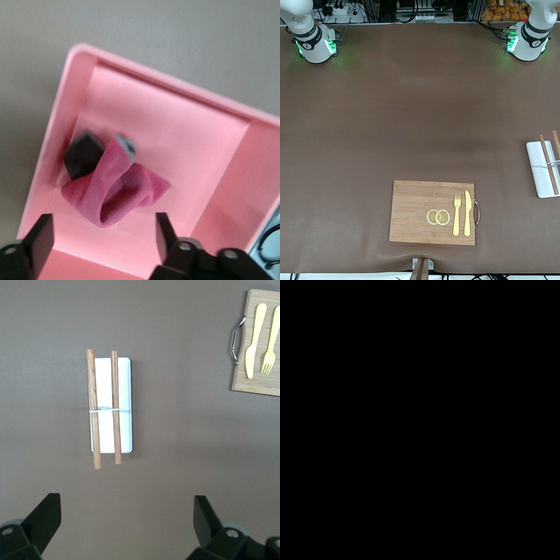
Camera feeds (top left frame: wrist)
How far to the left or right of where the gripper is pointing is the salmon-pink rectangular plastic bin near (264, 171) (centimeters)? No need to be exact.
18 cm right to line up with the salmon-pink rectangular plastic bin near (264, 171).
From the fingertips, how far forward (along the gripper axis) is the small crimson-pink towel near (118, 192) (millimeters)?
123 mm in the pointing direction.
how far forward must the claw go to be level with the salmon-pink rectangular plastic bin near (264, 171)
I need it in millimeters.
Approx. 100 mm.
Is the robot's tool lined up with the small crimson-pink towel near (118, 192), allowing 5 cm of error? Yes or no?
yes
